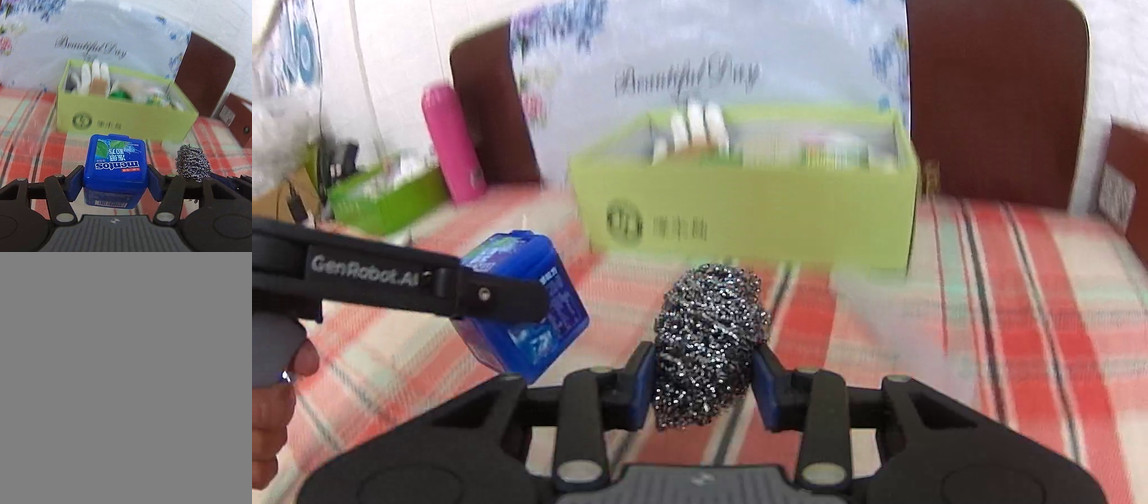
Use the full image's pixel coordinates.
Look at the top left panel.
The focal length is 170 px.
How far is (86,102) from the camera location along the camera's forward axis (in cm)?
27.0

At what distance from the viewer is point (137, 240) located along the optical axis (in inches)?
1.88

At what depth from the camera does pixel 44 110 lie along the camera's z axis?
33.3 cm

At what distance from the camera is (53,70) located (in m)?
0.38

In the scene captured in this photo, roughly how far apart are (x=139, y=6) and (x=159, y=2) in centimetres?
5.6

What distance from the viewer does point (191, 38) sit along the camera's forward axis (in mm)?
386

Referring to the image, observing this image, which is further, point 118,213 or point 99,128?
point 99,128

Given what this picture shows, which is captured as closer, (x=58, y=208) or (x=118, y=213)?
(x=58, y=208)

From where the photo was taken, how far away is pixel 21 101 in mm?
334

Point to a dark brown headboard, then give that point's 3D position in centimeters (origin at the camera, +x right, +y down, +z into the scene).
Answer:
(205,68), at (24.1, -17.1, 44.7)

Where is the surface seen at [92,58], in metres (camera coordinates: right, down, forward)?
(-0.079, -0.164, 0.380)

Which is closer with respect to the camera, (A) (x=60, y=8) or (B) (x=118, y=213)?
(B) (x=118, y=213)

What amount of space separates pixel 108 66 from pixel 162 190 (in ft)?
1.17

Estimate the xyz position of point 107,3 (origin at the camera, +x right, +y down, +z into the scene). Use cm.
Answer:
(-3.7, -27.2, 30.5)

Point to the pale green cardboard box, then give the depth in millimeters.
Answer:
(123, 109), 290 millimeters

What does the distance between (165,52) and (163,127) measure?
0.20m

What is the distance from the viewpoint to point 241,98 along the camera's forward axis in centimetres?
56.7

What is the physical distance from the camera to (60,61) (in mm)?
367

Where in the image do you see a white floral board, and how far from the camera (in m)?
[82,40], 0.349 m

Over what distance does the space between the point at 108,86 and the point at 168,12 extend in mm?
252
